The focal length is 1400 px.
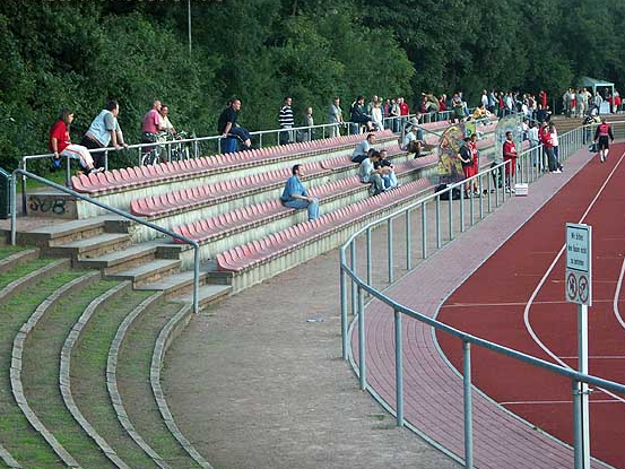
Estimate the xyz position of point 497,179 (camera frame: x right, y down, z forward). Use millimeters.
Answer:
(4685, -1400, 35313)

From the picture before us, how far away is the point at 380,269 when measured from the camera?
22470 mm

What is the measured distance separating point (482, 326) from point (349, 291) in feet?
7.89

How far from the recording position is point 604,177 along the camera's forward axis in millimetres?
46158

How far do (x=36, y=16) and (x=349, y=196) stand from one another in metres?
9.42

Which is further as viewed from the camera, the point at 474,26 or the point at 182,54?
the point at 474,26

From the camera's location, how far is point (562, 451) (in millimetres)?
9487

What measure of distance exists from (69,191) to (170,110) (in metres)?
19.7

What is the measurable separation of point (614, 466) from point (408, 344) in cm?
652

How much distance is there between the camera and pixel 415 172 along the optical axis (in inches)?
1560

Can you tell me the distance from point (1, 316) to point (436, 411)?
4.83m

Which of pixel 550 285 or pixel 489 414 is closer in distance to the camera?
pixel 489 414

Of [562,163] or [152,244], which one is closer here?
[152,244]

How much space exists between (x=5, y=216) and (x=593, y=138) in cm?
4683

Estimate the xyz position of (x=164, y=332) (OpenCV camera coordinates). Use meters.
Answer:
(-1.73, 1.15, 16.28)

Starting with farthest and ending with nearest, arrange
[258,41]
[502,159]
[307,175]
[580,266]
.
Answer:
[258,41] → [502,159] → [307,175] → [580,266]

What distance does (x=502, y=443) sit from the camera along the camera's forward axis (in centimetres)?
1090

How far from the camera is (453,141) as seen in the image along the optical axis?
114 feet

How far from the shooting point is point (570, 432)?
9424 millimetres

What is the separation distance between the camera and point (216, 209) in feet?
82.0

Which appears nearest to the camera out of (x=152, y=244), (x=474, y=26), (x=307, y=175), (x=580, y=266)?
(x=580, y=266)

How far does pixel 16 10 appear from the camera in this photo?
34022 mm

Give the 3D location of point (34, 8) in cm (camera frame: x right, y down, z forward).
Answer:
(-687, -559, 3452)
